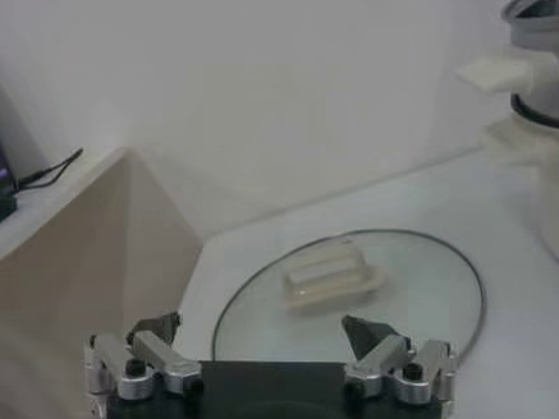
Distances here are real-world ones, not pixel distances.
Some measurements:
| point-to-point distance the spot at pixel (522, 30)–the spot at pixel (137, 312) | 76.0 centimetres. |
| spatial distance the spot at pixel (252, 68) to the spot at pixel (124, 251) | 40.3 centimetres. |
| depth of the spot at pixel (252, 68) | 61.6 centimetres. |
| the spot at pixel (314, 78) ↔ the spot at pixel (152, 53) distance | 24.2 centimetres. |
